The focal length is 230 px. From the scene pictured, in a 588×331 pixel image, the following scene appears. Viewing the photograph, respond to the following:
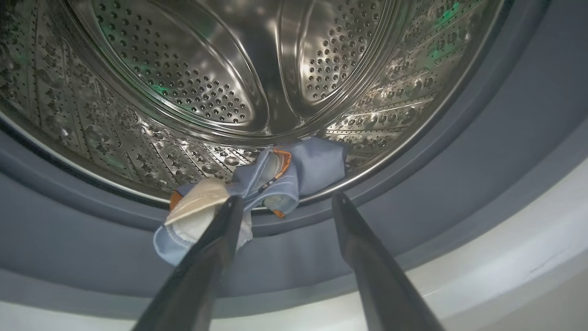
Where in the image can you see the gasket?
(91, 229)

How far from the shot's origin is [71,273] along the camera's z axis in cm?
11.3

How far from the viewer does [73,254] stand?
0.12m

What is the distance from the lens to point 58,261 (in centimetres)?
11.2

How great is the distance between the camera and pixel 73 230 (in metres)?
0.13

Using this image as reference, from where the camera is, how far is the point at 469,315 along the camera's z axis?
127 millimetres

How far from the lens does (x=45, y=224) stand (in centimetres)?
12.0

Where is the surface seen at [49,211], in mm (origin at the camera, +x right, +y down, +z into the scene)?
(-143, 30, 126)

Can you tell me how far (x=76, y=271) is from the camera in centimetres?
11.5

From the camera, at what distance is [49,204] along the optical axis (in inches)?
5.09

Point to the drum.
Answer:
(207,69)
